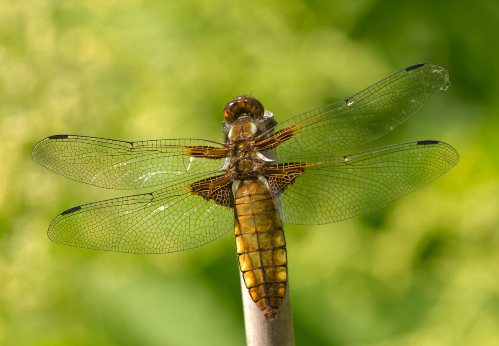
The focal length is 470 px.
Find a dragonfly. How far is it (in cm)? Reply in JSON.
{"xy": [251, 177], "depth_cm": 7.8}
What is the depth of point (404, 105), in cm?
8.1
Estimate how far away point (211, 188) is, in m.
0.08
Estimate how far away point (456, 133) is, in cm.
10.7
